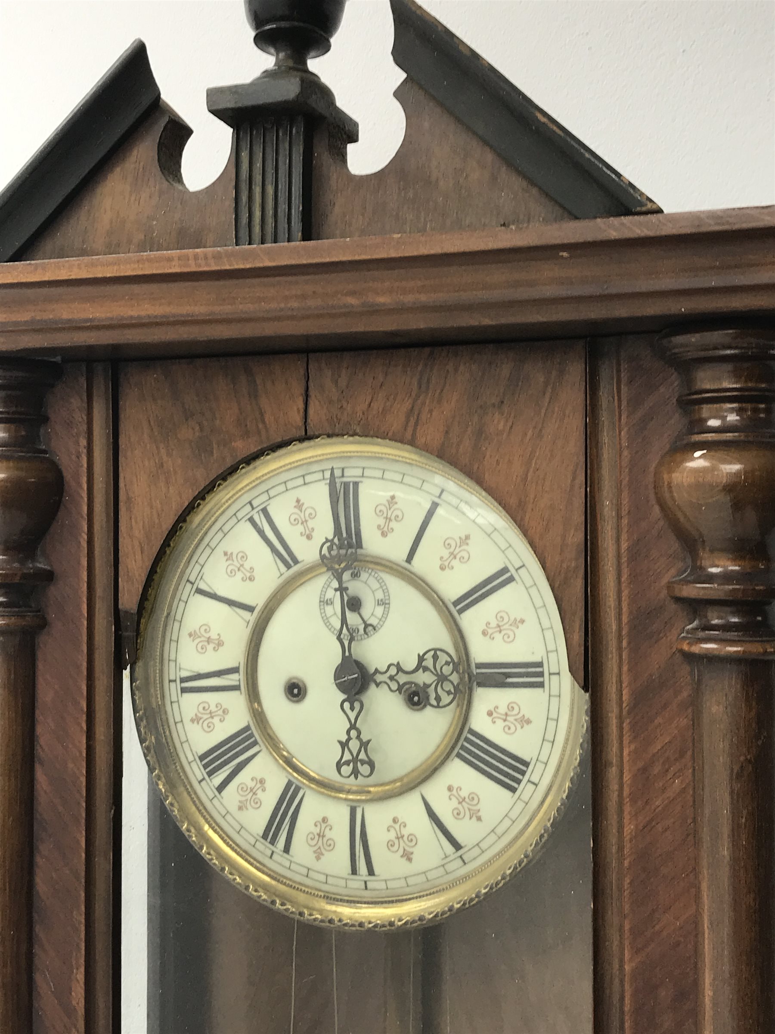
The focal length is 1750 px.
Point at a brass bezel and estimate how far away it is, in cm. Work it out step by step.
Location: (178, 777)
Edges: (203, 499), (430, 921)
Span in the image = √((430 - 203)² + (921 - 499)²) = 479 px
Actual span ≈ 18.8 cm
Depth = focal length · actual span / span in the image = 1750 · 18.8 / 479 = 68.7 cm
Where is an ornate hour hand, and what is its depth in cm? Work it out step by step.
Location: (424, 677)
Edges: (369, 676), (461, 678)
Span in the image = √((461 - 369)² + (678 - 676)²) = 92 px
Actual span ≈ 3.5 cm
Depth = focal length · actual span / span in the image = 1750 · 3.5 / 92 = 66.6 cm
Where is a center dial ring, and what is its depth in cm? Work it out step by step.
Location: (323, 698)
Edges: (283, 580), (420, 783)
Span in the image = √((420 - 283)² + (783 - 580)²) = 245 px
Actual span ≈ 9.4 cm
Depth = focal length · actual span / span in the image = 1750 · 9.4 / 245 = 67.1 cm
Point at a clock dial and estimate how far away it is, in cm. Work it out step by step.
Location: (358, 683)
Edges: (287, 447), (428, 918)
Span in the image = √((428 - 287)² + (918 - 447)²) = 492 px
Actual span ≈ 19.0 cm
Depth = focal length · actual span / span in the image = 1750 · 19.0 / 492 = 67.6 cm
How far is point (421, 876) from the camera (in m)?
0.664
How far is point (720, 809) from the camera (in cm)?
61.1
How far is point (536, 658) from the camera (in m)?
0.653
